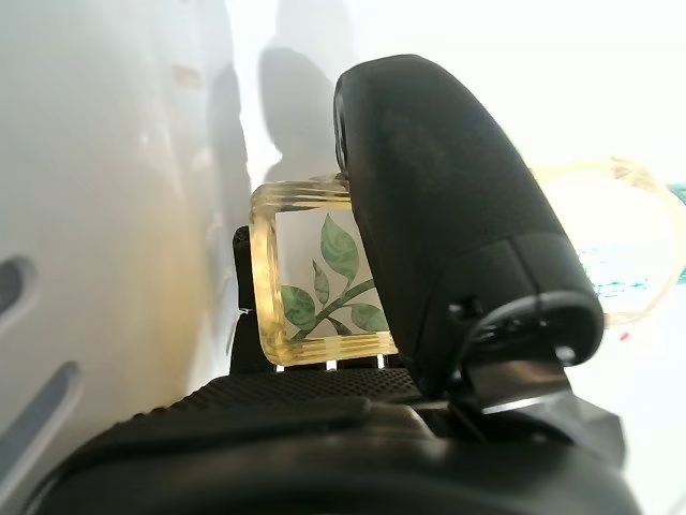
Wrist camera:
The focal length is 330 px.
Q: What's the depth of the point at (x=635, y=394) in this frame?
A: About 0.251 meters.
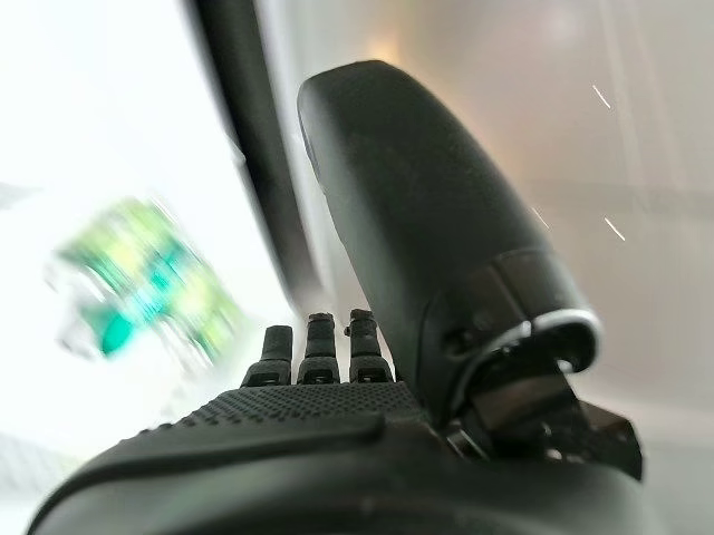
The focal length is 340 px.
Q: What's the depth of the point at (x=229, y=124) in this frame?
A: About 0.381 meters.
